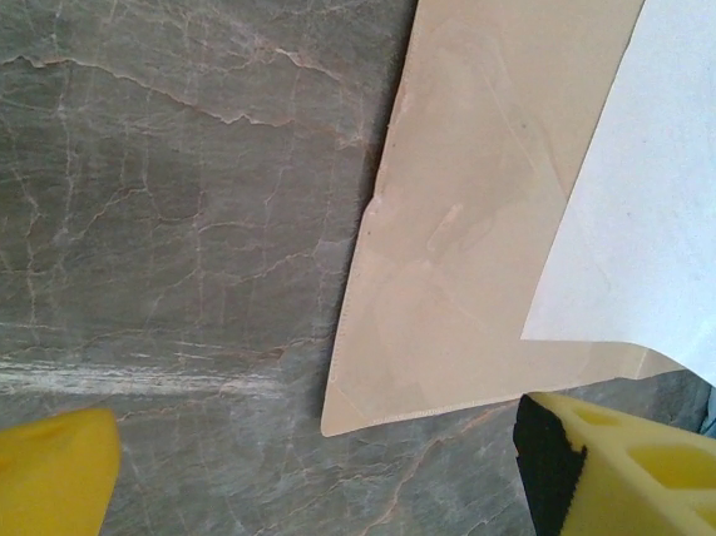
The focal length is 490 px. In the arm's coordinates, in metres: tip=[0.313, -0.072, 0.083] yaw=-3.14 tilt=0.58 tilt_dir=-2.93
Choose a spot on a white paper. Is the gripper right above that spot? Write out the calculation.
White paper: at (628, 276)
Where the gripper would land: (190, 286)
Gap right in the image ≈ 0.258 m
Gap up in the image ≈ -0.057 m (as if seen from straight overhead; perspective puts the point's pixel above the landing spot)
Image right, in the arm's axes = (cos(yaw), sin(yaw)) = (cos(-3.14), sin(-3.14)) = (-1.000, -0.002)
Image up, in the arm's axes = (-sin(yaw), cos(yaw)) = (0.002, -1.000)
Move = gap right · image right + gap up · image up = 0.258 · (-1.000, -0.002) + (-0.057) · (0.002, -1.000) = (-0.258, 0.056) m
Target = tip + move = (0.313, -0.072) + (-0.258, 0.056) = (0.055, -0.016) m
Distance to move = √((-0.258)² + 0.056²) = 0.264 m
Lined up (within 0.02 m)? 0.264 ≥ 0.02, so no
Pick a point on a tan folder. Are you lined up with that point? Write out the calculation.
Tan folder: at (524, 19)
Where the gripper would land: (190, 286)
Gap right in the image ≈ 0.138 m
Gap up in the image ≈ 0.079 m
Image right, in the arm's axes = (cos(yaw), sin(yaw)) = (cos(-3.14), sin(-3.14)) = (-1.000, -0.002)
Image up, in the arm's axes = (-sin(yaw), cos(yaw)) = (0.002, -1.000)
Move = gap right · image right + gap up · image up = 0.138 · (-1.000, -0.002) + 0.079 · (0.002, -1.000) = (-0.138, -0.079) m
Target = tip + move = (0.313, -0.072) + (-0.138, -0.079) = (0.175, -0.151) m
Distance to move = √((-0.138)² + (-0.079)²) = 0.159 m
Lined up (within 0.02 m)? 0.159 ≥ 0.02, so no
